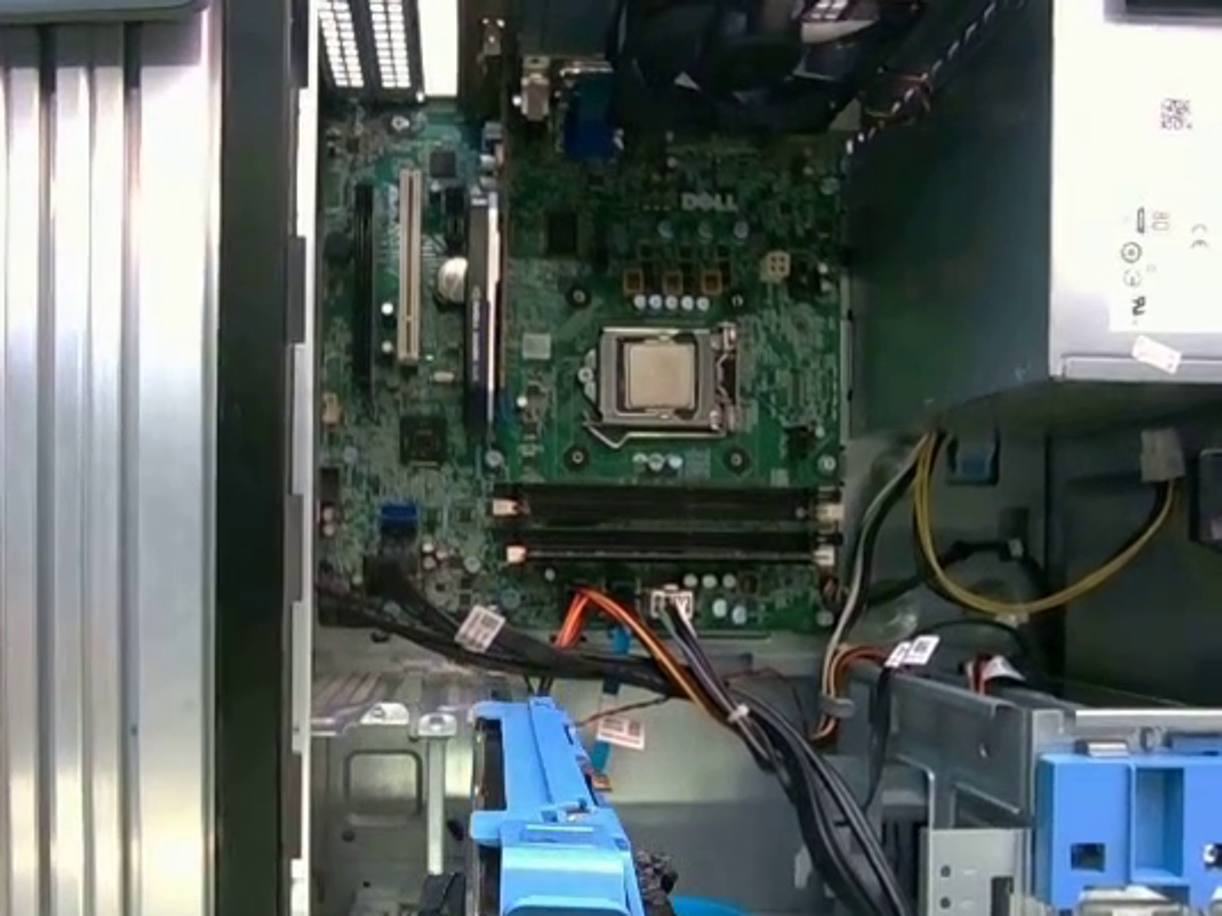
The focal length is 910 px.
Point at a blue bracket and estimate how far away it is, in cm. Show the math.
Pixel: (1118, 821)
Edges: (1128, 757), (1128, 885)
Apparent size = 885 − 757 = 128 px
Physical size ≈ 4.0 cm
Depth = focal length × physical size / apparent size = 910 × 4.0 / 128 = 28.4 cm
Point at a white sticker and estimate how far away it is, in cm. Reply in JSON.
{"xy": [483, 622], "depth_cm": 34.6}
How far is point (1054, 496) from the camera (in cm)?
43.3
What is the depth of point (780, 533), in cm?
41.9
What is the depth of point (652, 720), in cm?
44.2
